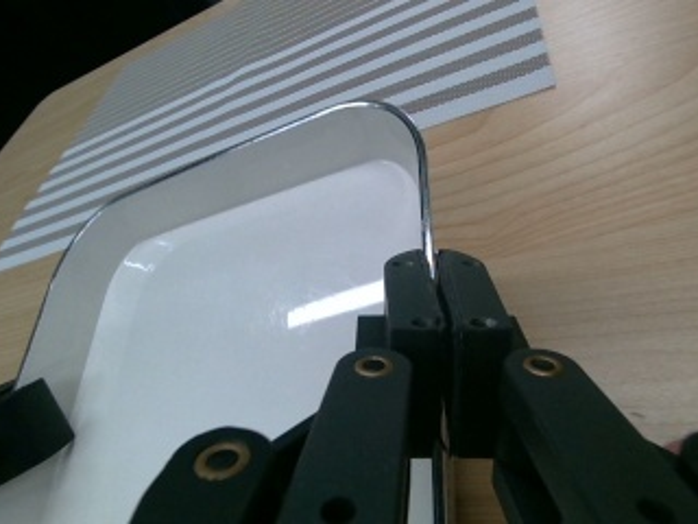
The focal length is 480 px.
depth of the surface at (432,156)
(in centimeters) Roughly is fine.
22 cm.
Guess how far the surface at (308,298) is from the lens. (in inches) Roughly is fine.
Depth: 6 in.
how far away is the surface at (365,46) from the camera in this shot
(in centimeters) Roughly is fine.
Looks like 31 cm.
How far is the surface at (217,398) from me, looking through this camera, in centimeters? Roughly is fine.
About 15 cm.
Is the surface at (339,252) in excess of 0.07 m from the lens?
yes
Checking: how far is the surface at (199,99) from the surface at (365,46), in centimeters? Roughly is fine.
About 16 cm.
